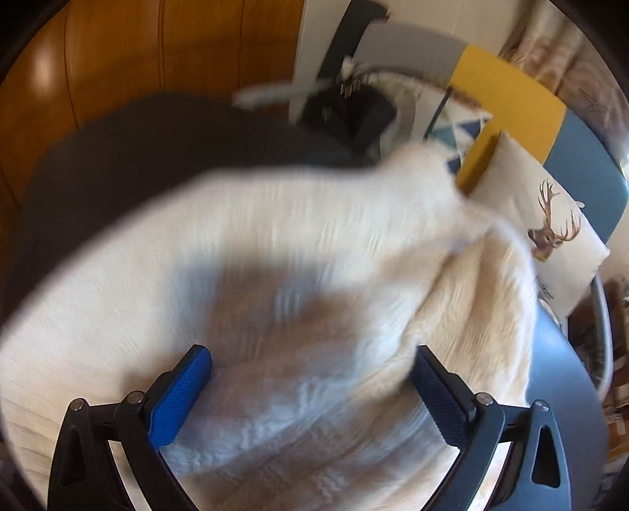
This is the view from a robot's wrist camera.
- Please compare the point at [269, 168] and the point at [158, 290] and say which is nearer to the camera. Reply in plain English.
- The point at [158, 290] is closer to the camera.
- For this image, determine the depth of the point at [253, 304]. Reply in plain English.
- 4.2 inches or so.
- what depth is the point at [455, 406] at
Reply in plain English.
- That's 2.5 inches.
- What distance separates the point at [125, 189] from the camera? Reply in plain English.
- Maybe 9.1 inches.
